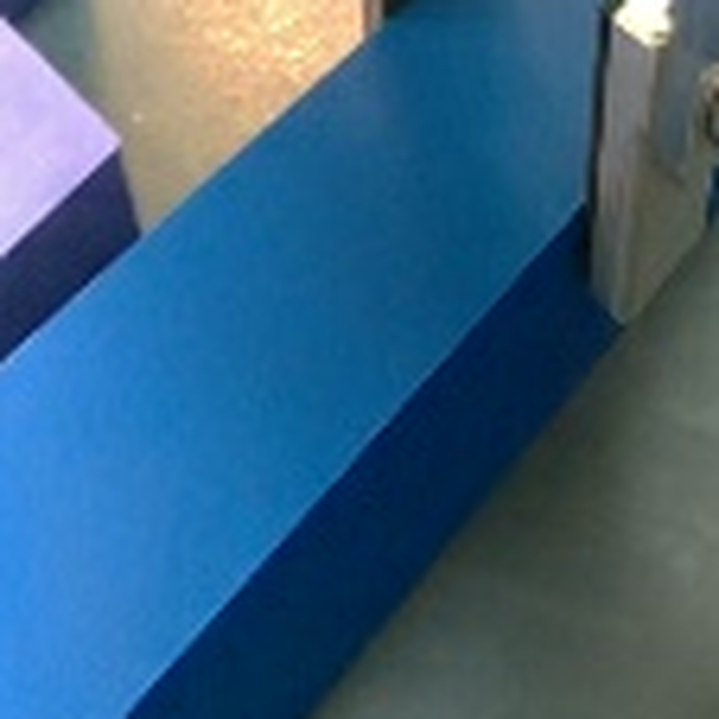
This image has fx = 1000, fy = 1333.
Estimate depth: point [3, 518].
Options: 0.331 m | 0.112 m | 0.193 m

0.112 m

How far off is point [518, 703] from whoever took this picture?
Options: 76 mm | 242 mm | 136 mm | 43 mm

136 mm

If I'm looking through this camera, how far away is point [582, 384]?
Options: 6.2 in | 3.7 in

6.2 in

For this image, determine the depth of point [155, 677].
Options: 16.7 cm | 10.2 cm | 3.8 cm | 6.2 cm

10.2 cm

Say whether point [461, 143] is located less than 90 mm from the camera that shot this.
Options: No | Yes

No

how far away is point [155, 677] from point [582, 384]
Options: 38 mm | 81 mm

81 mm

